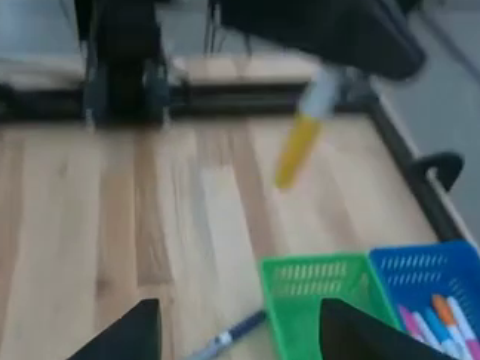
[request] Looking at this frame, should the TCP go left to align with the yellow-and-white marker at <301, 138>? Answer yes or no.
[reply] no
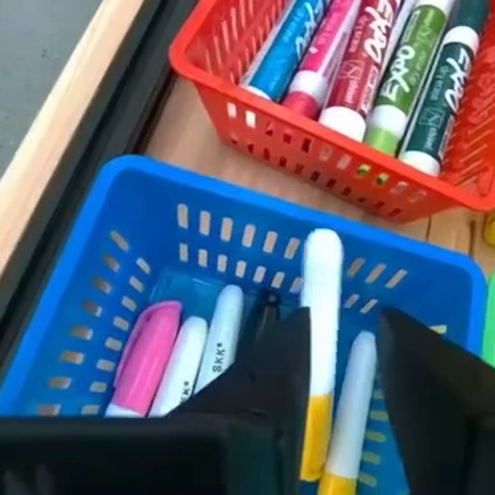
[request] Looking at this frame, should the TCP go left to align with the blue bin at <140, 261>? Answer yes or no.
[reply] yes
